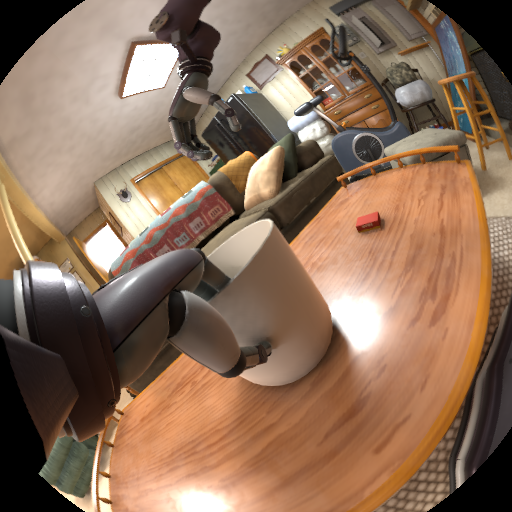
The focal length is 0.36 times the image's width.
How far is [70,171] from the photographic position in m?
1.33

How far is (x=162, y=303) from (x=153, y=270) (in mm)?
18

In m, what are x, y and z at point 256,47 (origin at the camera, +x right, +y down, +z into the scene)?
(0.007, -3.088, 1.480)

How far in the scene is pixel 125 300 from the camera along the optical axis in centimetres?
5.5

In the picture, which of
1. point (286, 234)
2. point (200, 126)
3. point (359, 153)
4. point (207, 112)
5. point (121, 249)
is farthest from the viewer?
point (121, 249)

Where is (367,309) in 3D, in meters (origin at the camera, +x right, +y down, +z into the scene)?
(0.158, 0.076, 0.222)

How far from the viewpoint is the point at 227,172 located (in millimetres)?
1263

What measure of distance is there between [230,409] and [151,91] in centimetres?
279.5

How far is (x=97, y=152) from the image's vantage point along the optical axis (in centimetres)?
154.9

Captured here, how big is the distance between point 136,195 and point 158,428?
3126mm

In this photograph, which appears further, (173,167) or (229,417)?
(173,167)

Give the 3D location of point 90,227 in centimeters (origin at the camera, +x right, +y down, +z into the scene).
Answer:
(-323.7, -55.8, 257.9)

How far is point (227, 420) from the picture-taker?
0.20 metres

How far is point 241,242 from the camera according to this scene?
310 mm

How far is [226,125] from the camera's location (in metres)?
2.04

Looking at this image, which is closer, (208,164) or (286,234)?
(286,234)

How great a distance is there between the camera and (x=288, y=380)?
0.640 ft

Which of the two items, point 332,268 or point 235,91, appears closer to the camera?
point 332,268

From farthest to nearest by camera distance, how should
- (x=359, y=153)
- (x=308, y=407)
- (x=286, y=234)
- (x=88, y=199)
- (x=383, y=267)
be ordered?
(x=88, y=199) → (x=359, y=153) → (x=286, y=234) → (x=383, y=267) → (x=308, y=407)

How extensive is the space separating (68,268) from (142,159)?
2.29 meters

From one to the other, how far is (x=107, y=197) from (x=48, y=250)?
1.52 meters

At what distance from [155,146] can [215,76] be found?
1691 mm

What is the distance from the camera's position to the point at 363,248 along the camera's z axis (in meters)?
0.33
